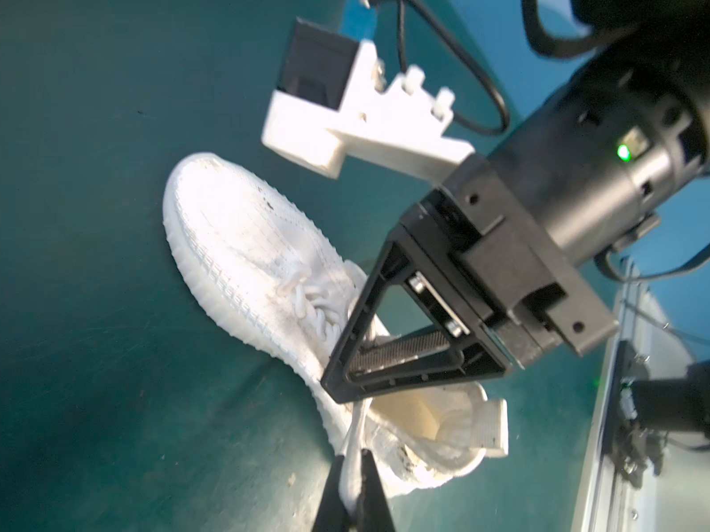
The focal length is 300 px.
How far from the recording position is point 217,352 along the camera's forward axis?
177mm

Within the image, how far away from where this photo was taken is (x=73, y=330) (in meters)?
0.15

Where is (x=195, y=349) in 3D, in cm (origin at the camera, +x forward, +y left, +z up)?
(17.1, 9.4, -4.7)

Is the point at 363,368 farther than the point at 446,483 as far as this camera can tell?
No

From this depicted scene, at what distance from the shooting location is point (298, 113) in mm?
118

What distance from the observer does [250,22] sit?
283 mm

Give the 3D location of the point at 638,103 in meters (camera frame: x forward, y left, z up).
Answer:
(0.100, -0.089, 0.047)

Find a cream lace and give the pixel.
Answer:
(357, 428)

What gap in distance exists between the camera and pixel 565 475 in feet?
0.99

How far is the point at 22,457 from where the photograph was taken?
0.12m

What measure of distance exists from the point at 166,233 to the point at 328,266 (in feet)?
0.34

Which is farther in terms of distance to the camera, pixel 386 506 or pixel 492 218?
pixel 492 218

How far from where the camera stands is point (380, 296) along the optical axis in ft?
0.41

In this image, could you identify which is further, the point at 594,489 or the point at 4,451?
the point at 594,489

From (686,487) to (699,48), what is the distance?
2.088 ft

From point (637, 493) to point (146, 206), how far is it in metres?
0.59

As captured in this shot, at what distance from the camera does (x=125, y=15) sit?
221 mm

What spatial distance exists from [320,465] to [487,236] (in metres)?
0.17
